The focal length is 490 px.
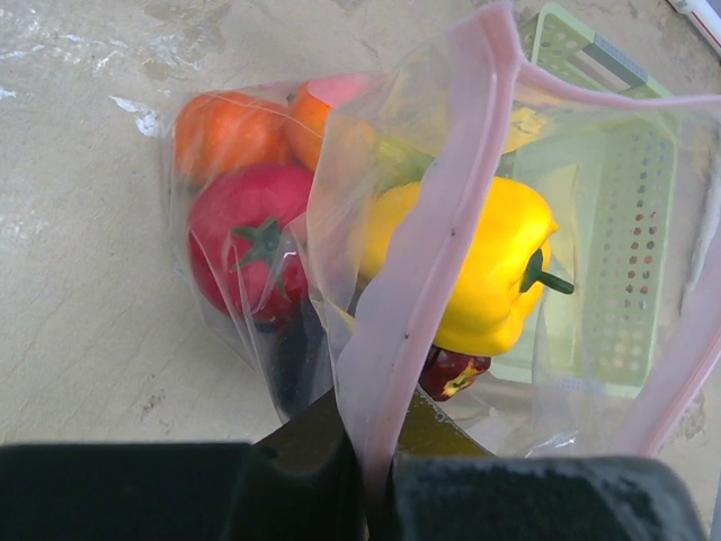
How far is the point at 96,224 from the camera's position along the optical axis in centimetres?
30.3

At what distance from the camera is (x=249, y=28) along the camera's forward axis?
34.3cm

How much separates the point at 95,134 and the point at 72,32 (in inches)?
2.32

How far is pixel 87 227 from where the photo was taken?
301 millimetres

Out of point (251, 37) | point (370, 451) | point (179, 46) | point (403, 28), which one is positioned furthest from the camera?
point (403, 28)

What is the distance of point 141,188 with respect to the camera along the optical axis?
1.029 ft

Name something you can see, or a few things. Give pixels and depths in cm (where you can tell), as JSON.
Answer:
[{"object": "clear bag", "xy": [622, 227]}, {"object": "yellow pepper", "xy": [487, 258], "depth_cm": 18.0}]

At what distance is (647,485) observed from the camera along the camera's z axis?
30mm

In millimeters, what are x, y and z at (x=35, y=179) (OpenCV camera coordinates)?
(-182, -51, 290)

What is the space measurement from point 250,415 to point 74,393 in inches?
4.15

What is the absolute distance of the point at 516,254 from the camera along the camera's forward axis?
18.3cm

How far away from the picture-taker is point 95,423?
0.992 ft

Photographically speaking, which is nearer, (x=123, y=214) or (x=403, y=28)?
(x=123, y=214)

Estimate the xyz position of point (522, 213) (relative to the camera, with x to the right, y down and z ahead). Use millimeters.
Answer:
(64, -22, 186)

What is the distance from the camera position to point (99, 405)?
11.95 inches

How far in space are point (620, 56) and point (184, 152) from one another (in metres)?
0.364

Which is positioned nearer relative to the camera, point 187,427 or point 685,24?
point 187,427
